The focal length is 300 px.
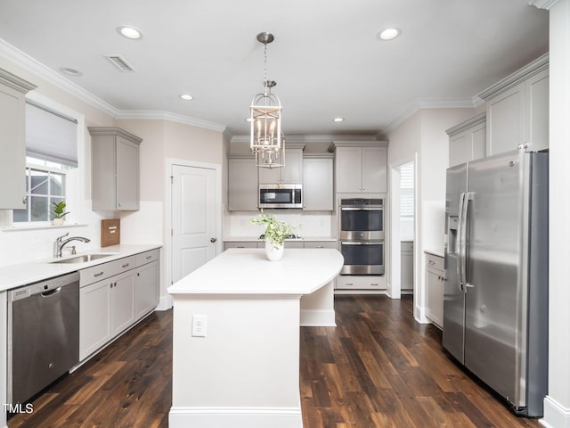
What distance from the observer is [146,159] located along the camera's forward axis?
13.2 feet

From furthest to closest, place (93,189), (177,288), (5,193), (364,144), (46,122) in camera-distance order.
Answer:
(364,144) > (93,189) > (46,122) > (5,193) > (177,288)

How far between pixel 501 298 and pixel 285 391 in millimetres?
1572

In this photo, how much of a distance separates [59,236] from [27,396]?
1.55 m

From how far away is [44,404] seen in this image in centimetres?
203

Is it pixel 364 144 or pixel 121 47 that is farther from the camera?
pixel 364 144

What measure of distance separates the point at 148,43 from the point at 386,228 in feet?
12.7

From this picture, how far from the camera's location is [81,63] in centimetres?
268

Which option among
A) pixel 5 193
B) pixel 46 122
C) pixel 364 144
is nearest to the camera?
pixel 5 193

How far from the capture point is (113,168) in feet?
11.5

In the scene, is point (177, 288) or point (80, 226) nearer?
point (177, 288)

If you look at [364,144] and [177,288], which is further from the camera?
[364,144]

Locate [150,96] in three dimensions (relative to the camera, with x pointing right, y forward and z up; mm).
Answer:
(-1570, 3465, 1372)

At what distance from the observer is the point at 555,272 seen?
1.78m

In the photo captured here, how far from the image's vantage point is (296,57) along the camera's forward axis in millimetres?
2561

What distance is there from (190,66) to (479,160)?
2.59 meters

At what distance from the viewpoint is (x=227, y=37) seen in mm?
2277

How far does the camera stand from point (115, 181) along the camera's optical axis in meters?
3.49

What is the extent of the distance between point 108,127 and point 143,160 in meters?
0.68

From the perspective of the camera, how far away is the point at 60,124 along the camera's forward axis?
3049 millimetres

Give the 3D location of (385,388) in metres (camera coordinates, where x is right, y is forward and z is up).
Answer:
(0.75, 2.22, -1.31)

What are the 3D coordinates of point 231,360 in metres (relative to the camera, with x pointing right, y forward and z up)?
(-0.32, 1.77, -0.87)

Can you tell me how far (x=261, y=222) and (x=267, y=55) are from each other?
1427 millimetres
